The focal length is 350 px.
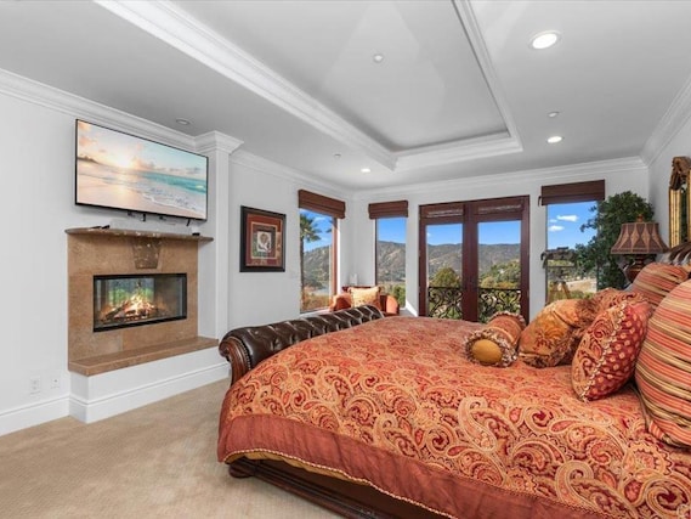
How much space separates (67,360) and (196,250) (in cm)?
152

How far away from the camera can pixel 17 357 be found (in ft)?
8.97

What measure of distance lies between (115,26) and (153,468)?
8.56 ft

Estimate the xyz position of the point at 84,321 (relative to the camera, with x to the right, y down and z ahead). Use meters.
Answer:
(-2.24, 0.53, 3.08)

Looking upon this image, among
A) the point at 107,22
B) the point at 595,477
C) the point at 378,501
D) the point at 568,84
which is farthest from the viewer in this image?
the point at 568,84

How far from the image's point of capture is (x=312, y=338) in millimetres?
2289

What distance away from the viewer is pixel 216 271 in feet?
12.7

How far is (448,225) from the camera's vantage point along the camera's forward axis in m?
5.60

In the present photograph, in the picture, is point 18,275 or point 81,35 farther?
point 18,275

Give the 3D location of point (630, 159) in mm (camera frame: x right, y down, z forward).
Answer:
(3515, -1227, 4316)

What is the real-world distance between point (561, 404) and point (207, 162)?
3726mm

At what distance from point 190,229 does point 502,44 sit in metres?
3.17

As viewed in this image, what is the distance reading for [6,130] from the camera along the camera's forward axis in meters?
2.68

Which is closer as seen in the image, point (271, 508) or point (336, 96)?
point (271, 508)

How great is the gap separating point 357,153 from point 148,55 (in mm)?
2376

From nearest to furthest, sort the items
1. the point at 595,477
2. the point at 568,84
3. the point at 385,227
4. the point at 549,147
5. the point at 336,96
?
1. the point at 595,477
2. the point at 568,84
3. the point at 336,96
4. the point at 549,147
5. the point at 385,227

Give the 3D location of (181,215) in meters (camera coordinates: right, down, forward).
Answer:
(-1.66, -0.44, 3.63)

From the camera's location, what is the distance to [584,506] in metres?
1.11

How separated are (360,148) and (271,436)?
10.7ft

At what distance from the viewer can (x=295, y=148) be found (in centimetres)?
411

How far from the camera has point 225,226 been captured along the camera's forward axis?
13.0 ft

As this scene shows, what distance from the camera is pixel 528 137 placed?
3671 millimetres

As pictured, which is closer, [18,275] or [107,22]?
[107,22]
